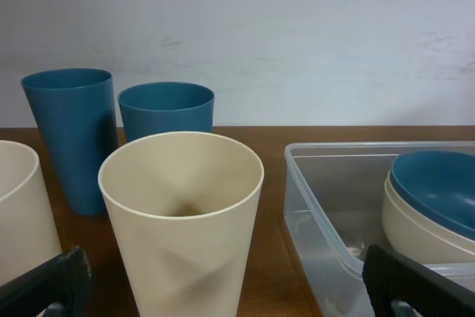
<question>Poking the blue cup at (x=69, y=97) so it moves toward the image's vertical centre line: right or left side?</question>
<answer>left</answer>
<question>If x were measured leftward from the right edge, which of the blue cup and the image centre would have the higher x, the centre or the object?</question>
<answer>the object</answer>
